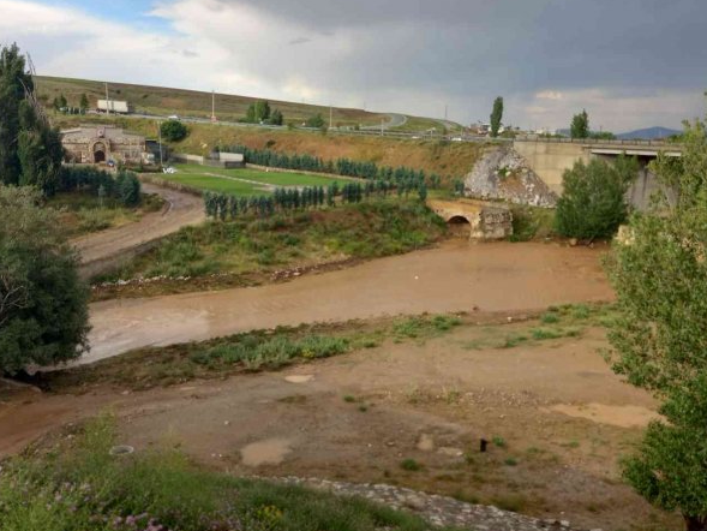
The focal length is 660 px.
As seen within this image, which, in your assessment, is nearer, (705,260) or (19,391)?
(705,260)

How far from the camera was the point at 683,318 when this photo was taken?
10146 mm

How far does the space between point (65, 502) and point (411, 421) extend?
1369cm

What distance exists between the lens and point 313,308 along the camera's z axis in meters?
34.5

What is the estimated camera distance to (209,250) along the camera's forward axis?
40.6 metres

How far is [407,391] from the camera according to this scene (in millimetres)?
21184

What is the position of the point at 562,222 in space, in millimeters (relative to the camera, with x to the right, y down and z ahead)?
(15441, -3148, 48720)

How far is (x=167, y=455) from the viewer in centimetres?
993

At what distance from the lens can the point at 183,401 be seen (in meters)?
20.5

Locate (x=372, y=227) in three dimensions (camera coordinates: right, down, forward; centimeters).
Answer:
(142, -279, 4881)

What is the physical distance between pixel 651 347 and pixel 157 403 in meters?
14.8

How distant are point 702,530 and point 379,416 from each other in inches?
381

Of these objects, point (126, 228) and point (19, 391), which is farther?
point (126, 228)

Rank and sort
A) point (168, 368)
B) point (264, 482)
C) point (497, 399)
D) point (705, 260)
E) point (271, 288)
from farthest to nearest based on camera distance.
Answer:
point (271, 288), point (168, 368), point (497, 399), point (264, 482), point (705, 260)

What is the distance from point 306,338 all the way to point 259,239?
16.4m

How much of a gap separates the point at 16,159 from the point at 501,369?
37355 millimetres

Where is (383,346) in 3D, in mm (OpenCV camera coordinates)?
(1215, 3280, 26689)

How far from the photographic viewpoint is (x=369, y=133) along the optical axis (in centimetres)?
7897

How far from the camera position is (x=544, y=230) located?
52.1 meters

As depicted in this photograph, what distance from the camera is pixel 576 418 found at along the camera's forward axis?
62.7ft

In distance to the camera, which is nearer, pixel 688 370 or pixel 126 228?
pixel 688 370

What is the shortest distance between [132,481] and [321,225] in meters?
38.9

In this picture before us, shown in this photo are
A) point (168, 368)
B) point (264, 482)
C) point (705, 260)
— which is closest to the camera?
point (705, 260)
